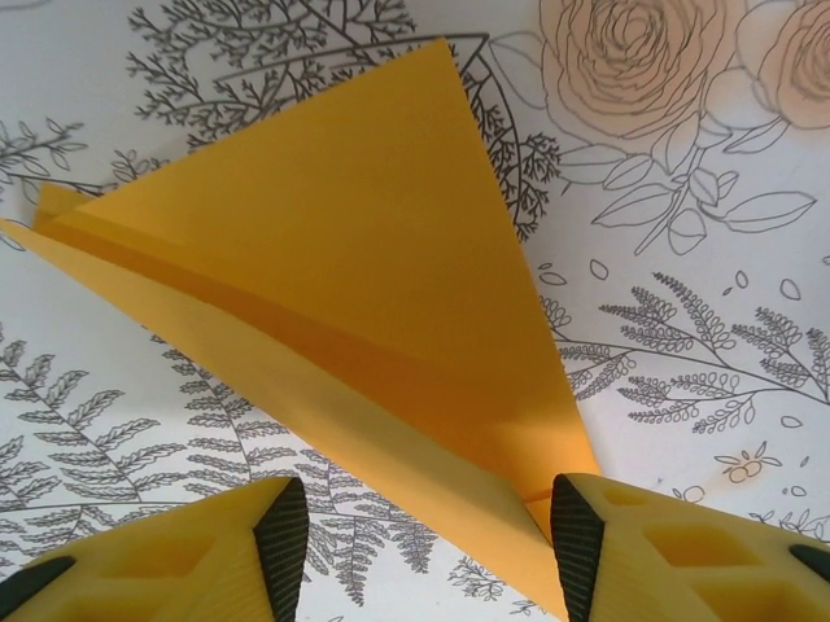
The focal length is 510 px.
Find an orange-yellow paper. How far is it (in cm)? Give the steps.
Location: (332, 242)
Endpoints: (282, 421), (479, 140)
Apparent size = √((479 − 282)² + (421 − 140)²) = 343 px
True size ≈ 7.3 cm
Distance = focal length × true size ÷ apparent size = 510 × 7.3 ÷ 343 = 10.9 cm
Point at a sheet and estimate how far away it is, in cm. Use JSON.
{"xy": [658, 154], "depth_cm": 10.3}
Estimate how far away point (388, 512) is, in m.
0.12
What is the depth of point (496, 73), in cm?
9.5
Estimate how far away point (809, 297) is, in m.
0.12
